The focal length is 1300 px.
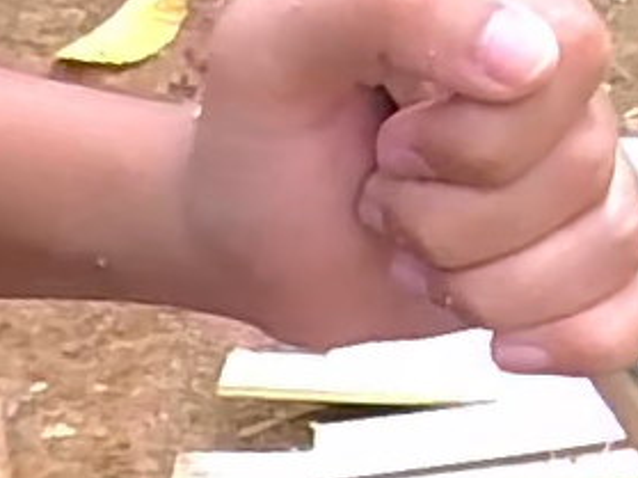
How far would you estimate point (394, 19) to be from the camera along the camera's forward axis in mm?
210

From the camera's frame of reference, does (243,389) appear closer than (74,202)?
No

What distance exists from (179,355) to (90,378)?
4.8 centimetres

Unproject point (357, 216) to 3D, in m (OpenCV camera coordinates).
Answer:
(0.008, -0.004, 0.256)

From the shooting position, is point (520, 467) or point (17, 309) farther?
point (17, 309)

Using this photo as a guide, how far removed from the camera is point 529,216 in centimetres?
23.5

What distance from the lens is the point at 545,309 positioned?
243 millimetres

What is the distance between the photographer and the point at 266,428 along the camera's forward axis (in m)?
0.691

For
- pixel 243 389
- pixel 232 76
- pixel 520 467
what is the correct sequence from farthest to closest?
1. pixel 243 389
2. pixel 520 467
3. pixel 232 76

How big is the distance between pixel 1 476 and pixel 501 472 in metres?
0.251

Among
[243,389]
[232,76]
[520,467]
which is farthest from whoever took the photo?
[243,389]

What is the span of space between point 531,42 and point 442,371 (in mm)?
456

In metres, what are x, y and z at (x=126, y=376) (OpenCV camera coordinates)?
(-0.102, 0.074, 0.743)

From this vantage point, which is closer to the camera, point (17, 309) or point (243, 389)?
point (243, 389)

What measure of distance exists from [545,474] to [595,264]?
38.7cm

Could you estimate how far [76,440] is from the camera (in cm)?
71.6

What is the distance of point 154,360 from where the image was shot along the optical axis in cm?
75.1

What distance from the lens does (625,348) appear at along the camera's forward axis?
0.246 m

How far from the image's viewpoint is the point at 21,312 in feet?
2.537

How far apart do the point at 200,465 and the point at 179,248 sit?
419 millimetres

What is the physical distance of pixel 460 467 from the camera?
0.613m

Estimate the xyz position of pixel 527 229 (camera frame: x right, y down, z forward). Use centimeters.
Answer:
(3.8, -0.2, 23.6)

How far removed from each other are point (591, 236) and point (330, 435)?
1.397 ft
